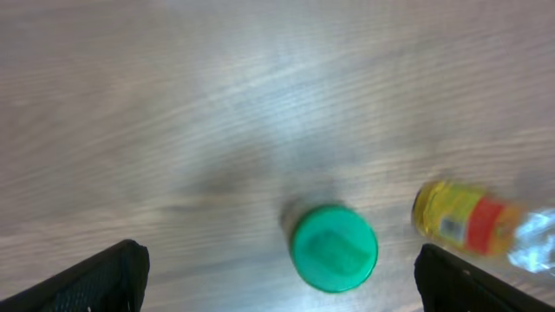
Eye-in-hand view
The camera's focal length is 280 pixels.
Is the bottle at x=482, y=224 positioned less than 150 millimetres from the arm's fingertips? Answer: No
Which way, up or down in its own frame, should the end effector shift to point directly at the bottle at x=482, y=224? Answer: Down
